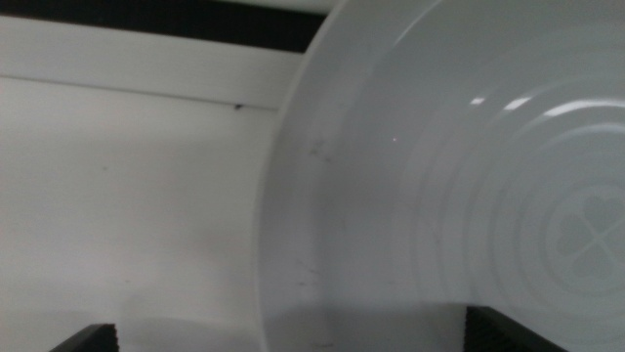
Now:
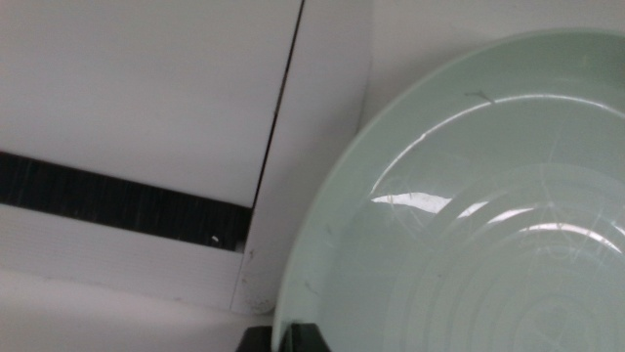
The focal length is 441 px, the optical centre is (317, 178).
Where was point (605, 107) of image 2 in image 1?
out of view
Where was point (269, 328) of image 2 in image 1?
on the gripper
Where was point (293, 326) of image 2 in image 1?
on the gripper
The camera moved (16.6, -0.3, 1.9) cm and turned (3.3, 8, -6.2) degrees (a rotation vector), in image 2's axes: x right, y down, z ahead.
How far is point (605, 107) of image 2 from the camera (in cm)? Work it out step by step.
Same point in image 1: out of view, so can't triangulate
Depth ≈ 13.0 cm
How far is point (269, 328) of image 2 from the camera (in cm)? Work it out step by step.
Same point in image 1: it moves with the camera, so can't triangulate
Depth ≈ 10.7 cm
